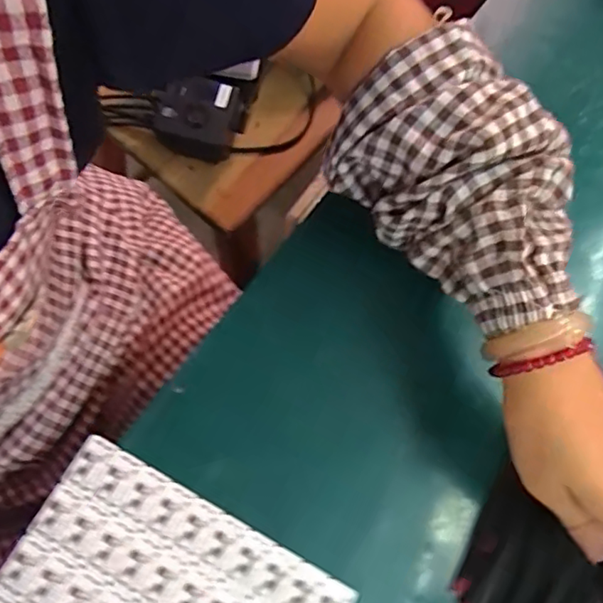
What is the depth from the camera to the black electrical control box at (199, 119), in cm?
63.5
